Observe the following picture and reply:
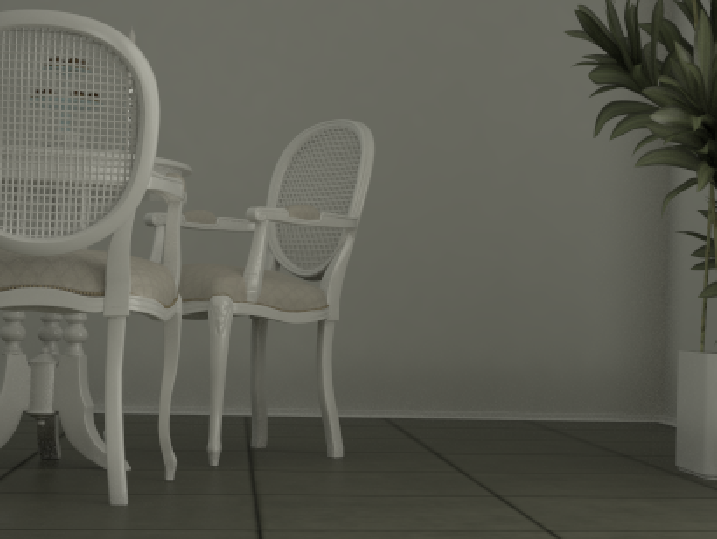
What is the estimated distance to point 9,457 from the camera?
179 inches

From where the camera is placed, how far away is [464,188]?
6787 mm

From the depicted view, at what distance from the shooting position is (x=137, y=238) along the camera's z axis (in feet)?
21.9

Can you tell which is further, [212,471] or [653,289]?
[653,289]

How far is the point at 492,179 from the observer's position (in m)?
6.79

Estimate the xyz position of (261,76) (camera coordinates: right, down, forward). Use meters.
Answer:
(-0.41, -0.83, 6.73)

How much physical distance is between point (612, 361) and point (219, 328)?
2.86 meters

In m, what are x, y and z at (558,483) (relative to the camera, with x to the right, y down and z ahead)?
(0.53, 0.57, 4.09)

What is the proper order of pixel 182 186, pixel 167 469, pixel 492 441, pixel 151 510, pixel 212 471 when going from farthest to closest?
pixel 492 441 → pixel 212 471 → pixel 167 469 → pixel 182 186 → pixel 151 510

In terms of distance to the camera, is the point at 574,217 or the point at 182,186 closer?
the point at 182,186

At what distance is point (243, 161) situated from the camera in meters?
6.71

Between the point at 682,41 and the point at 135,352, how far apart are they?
2.96 m

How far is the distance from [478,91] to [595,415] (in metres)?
1.52

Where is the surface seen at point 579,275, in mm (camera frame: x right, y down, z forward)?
(982, 29, 6817)

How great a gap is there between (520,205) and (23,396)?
3045 mm

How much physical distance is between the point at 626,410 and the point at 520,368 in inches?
20.4

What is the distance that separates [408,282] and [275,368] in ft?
2.21

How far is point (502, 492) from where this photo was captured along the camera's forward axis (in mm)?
3854

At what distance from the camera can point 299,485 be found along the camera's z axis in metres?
3.94

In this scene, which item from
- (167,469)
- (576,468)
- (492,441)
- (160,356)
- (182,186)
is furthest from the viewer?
(160,356)

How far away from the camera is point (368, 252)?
6.75m

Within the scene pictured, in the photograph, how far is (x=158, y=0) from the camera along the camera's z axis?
670cm
